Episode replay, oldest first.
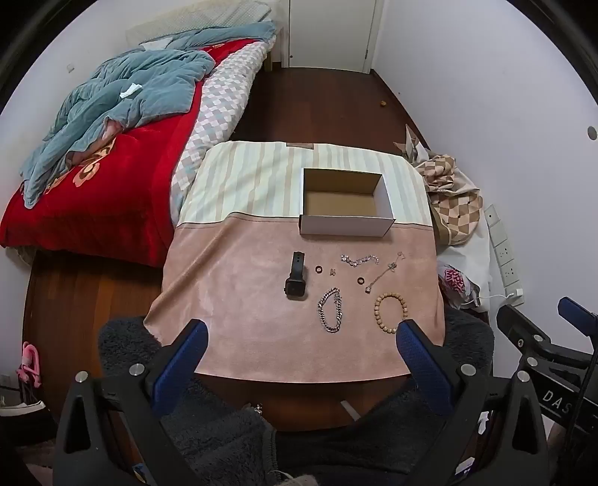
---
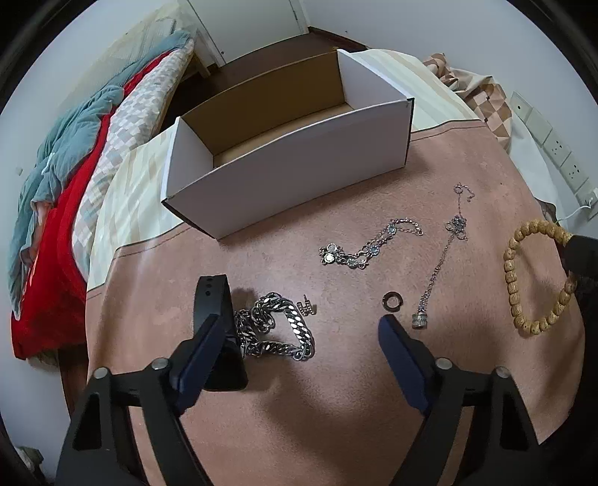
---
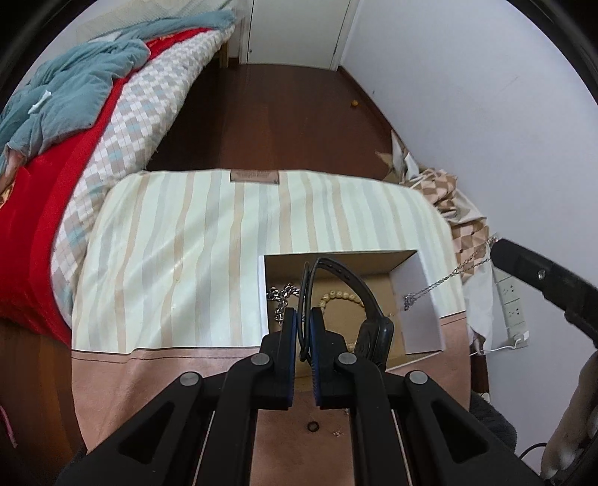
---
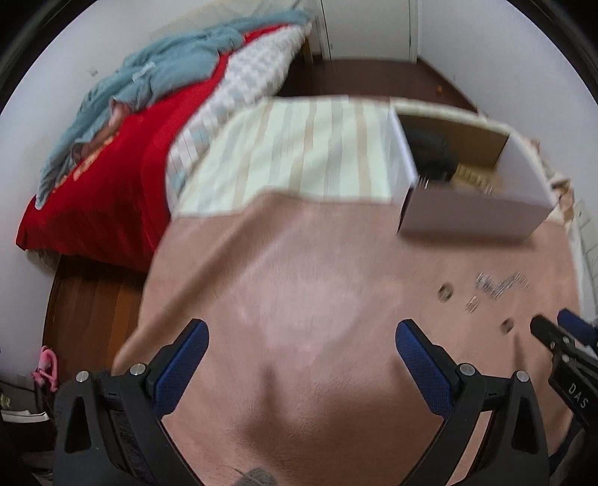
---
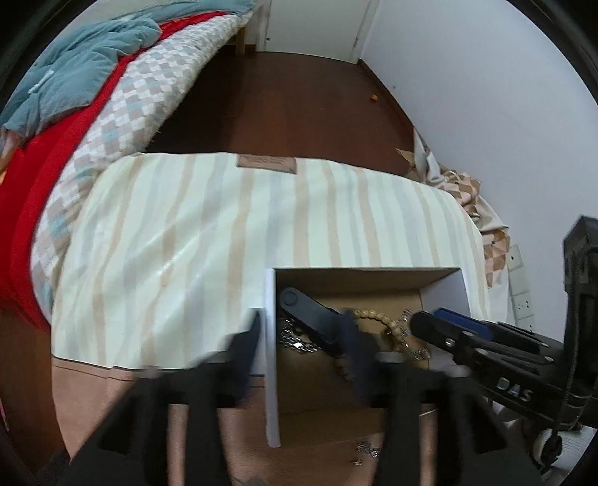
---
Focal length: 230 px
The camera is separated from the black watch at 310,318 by 0.158 m.
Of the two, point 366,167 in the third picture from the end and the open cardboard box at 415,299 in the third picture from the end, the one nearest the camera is the open cardboard box at 415,299 in the third picture from the end.
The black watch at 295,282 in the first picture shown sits 0.372 m from the camera.
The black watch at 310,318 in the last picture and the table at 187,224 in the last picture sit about 0.157 m from each other.
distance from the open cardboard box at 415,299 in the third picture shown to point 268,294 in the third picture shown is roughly 0.172 m
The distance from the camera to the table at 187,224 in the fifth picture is 0.216 m.
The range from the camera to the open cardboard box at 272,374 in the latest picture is 0.121 m.
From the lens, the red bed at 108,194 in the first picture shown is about 0.444 m away.
